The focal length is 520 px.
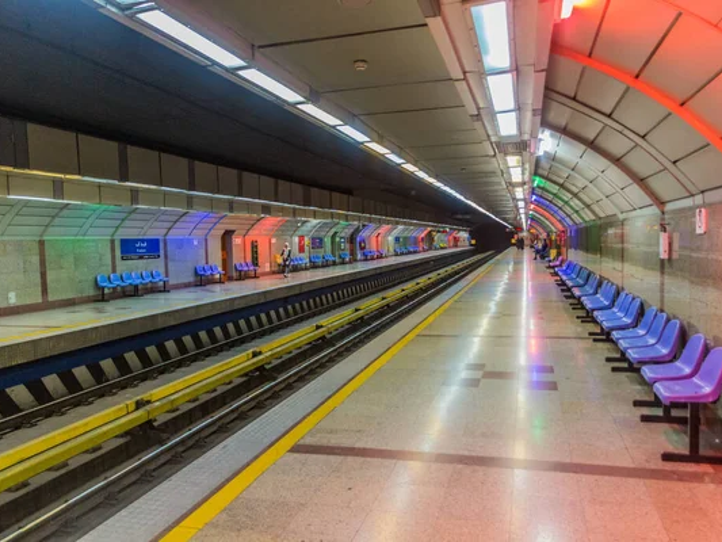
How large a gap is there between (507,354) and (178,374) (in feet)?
16.7

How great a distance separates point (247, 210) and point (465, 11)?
1242 centimetres

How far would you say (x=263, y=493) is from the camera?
11.3ft

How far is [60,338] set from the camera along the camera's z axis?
728 cm

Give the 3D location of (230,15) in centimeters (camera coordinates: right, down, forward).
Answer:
(-83, -163, 334)

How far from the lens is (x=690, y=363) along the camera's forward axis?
4.45 meters

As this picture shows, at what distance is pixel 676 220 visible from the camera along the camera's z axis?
574cm

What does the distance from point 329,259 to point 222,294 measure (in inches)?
609

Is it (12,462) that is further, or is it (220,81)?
(220,81)

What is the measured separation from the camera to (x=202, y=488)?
3611 mm

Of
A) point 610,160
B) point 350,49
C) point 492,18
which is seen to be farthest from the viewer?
point 610,160

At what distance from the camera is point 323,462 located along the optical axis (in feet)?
12.9

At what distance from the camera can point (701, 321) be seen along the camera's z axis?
4.76 meters

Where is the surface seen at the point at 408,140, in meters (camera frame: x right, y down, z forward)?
(0.69, -1.92, 7.70)

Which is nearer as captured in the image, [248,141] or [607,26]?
[607,26]

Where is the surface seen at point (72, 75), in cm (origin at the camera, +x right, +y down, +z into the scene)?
(-285, -194, 518)

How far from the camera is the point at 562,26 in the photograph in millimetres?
4041

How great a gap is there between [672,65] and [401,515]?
11.4 ft

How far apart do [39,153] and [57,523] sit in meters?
4.15

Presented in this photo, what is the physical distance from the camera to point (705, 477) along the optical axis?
3.53 meters

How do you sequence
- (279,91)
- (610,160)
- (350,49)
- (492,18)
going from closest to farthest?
1. (492,18)
2. (350,49)
3. (279,91)
4. (610,160)

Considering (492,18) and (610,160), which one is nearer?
(492,18)

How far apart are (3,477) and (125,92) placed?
4214mm
